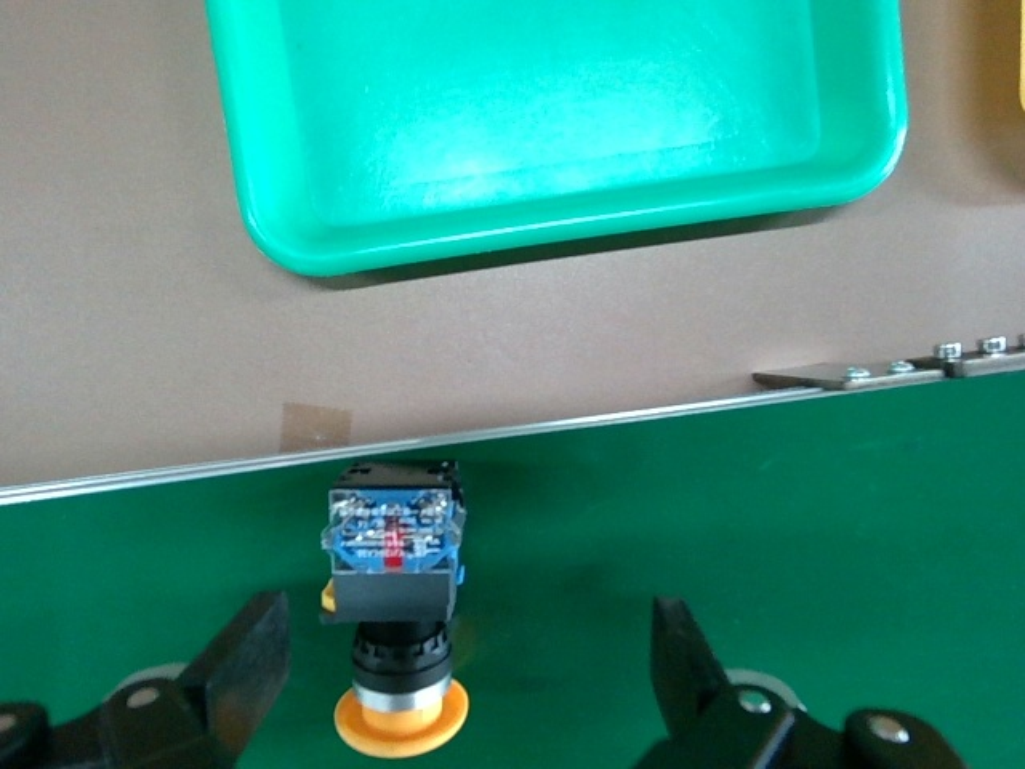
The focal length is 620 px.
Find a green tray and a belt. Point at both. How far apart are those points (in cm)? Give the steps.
Green tray: at (561, 128), depth ≈ 25.3 cm
Belt: at (771, 527), depth ≈ 19.6 cm
Gap in the image plane ≈ 16.3 cm
Depth gap = 25.3 − 19.6 = 5.7 cm
Total distance = √(gap in the image plane² + depth gap²) = √(16.3² + 5.7²) = 17.3 cm
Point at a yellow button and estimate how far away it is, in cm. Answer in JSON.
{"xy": [394, 603], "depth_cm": 15.1}
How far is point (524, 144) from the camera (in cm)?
25.4
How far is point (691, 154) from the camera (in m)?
0.254
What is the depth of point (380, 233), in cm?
24.3
